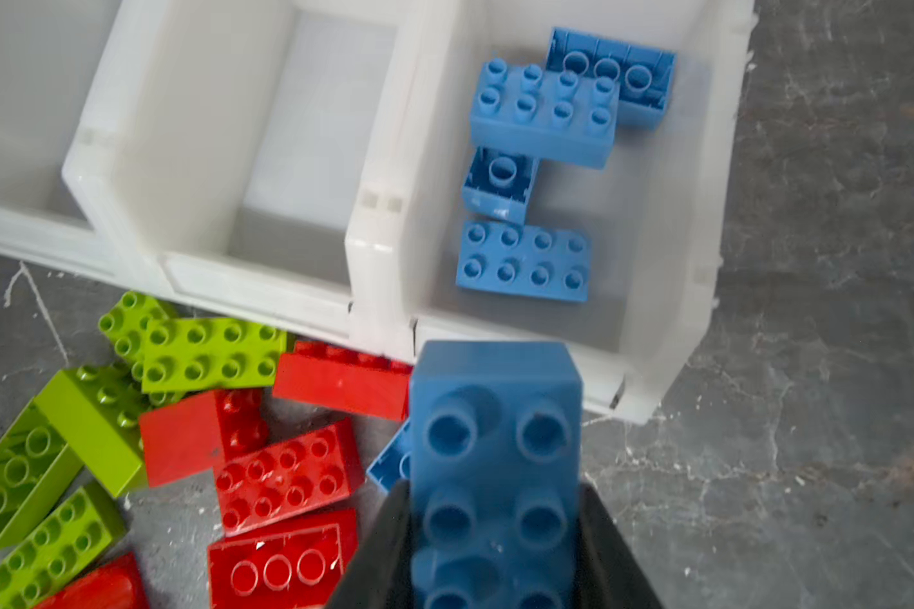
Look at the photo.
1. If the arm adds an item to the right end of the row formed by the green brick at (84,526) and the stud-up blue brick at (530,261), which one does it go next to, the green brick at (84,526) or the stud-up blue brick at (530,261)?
the stud-up blue brick
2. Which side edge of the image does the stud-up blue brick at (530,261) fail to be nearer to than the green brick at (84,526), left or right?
left
